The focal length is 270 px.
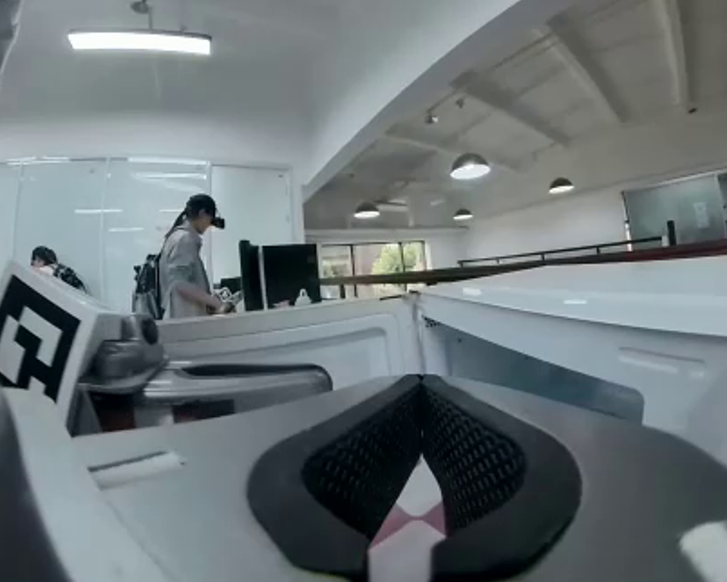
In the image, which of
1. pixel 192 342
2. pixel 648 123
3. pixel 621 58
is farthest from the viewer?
pixel 648 123

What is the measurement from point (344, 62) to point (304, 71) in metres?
1.01

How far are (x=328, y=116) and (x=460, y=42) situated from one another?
1.88 m

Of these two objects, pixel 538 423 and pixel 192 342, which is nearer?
pixel 538 423

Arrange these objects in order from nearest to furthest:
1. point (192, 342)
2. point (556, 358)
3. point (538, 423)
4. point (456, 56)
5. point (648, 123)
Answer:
point (538, 423) < point (556, 358) < point (192, 342) < point (456, 56) < point (648, 123)

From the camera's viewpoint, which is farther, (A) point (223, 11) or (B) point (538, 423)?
(A) point (223, 11)

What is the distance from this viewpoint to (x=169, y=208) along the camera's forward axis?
106.69 inches

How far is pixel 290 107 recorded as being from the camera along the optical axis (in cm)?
306.5

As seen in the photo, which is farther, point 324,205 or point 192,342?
point 324,205

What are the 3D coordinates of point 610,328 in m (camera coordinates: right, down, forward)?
(0.121, 0.025, 0.105)

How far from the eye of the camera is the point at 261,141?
118.10 inches

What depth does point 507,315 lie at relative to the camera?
0.19 m

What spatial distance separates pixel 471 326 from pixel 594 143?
5413 mm

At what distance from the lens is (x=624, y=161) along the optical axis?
283.6 cm

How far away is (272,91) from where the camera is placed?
2927 mm

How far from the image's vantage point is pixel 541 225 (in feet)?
13.75

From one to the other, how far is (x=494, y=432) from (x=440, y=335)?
11.58 inches

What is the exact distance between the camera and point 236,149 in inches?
114.10

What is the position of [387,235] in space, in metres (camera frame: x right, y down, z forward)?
(0.422, -0.981, 4.836)

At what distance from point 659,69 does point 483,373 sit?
187.59 inches

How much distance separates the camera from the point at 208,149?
2.78 meters

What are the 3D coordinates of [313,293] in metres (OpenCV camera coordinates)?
(-0.308, 0.020, 1.736)

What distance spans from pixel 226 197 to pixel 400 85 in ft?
7.65
